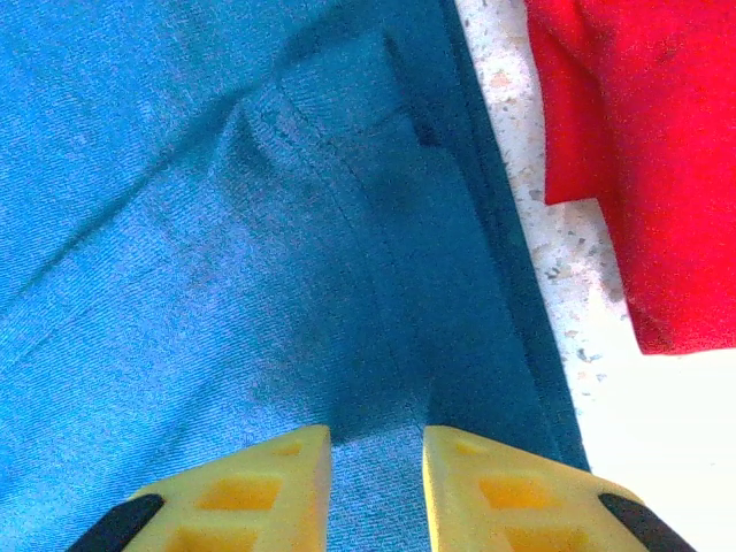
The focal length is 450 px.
the bright red garment at (x=643, y=173) sideways distance from gripper (millimeters; positive means left) = -39
Wrist-cam up/down from the gripper axis toward the bright red garment at (x=643, y=173) = up
